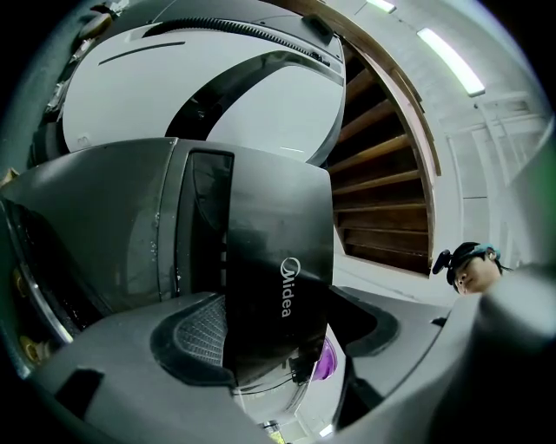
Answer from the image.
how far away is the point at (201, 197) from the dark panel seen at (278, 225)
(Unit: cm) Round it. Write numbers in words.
six centimetres

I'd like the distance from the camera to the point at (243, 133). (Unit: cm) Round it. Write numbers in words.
twenty-six centimetres

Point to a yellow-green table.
yellow-green table not visible

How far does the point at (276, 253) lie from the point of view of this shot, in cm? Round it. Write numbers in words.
nine centimetres

